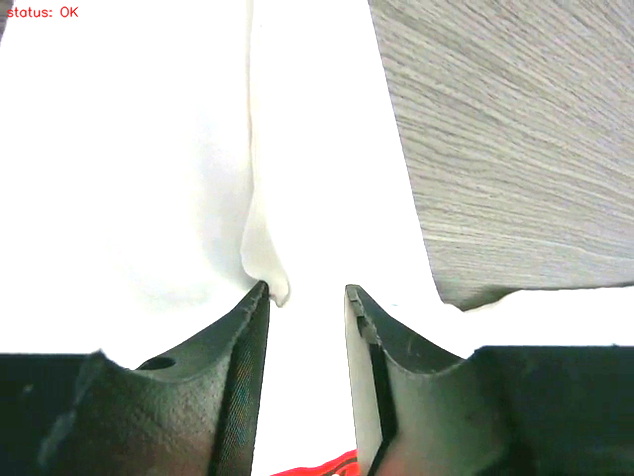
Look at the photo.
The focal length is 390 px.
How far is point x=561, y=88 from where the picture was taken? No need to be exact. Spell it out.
eighteen centimetres
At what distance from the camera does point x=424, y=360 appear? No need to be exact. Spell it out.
seven centimetres
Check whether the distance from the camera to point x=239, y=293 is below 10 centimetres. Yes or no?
no
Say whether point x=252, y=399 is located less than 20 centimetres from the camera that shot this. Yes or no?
yes
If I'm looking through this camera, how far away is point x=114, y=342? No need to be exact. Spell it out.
fourteen centimetres
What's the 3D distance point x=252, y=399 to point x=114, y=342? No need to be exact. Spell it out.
seven centimetres
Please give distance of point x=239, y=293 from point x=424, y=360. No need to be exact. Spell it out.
nine centimetres
